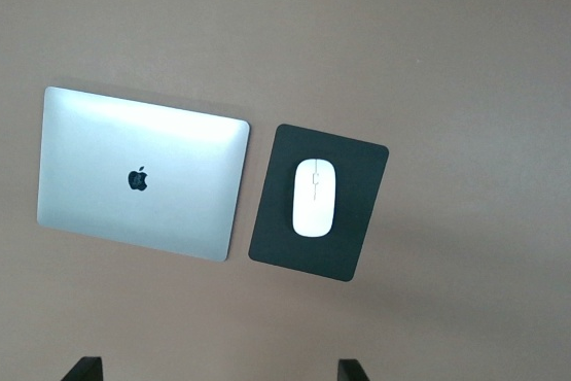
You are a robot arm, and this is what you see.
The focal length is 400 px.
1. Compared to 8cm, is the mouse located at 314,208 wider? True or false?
false
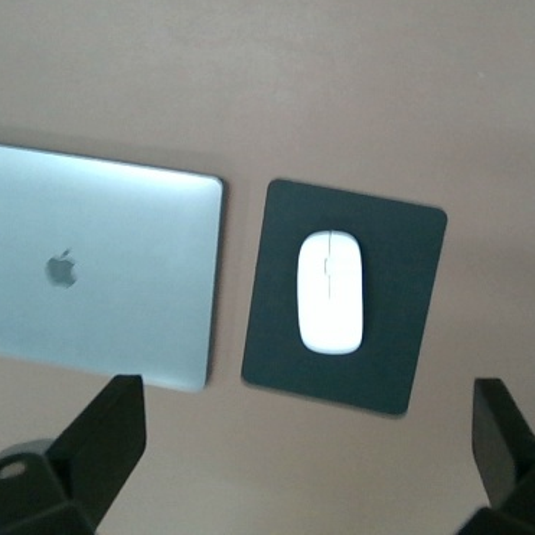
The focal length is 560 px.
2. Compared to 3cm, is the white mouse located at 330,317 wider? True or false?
true
